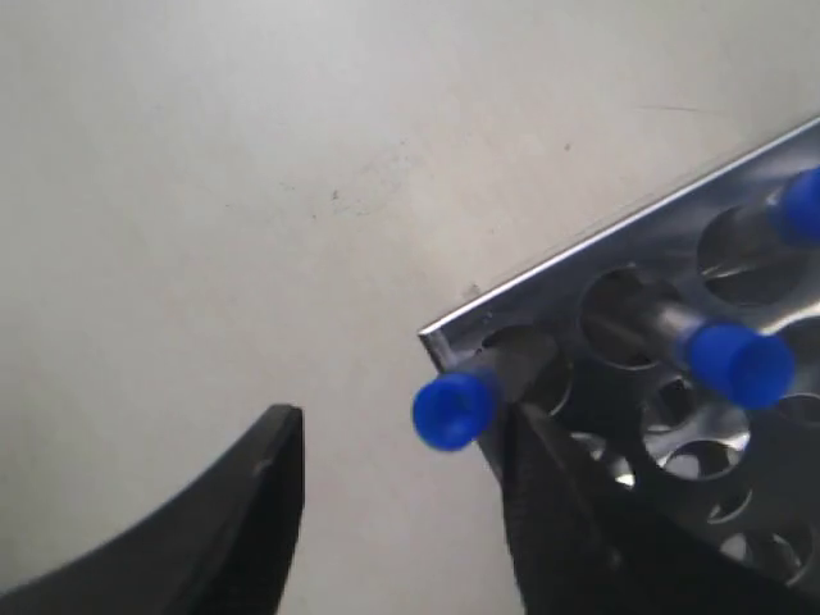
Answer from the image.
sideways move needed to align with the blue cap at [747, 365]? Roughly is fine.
Right by 2 inches.
